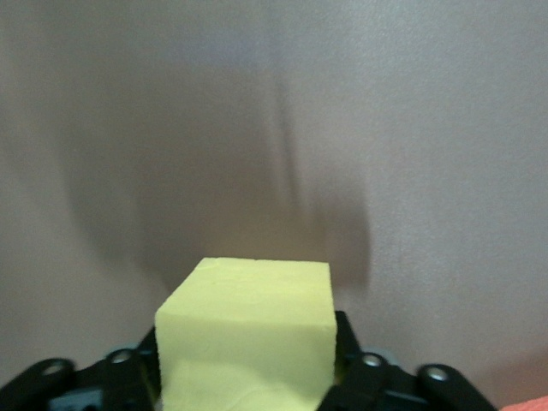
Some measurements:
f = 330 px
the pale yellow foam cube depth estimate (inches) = 4.4
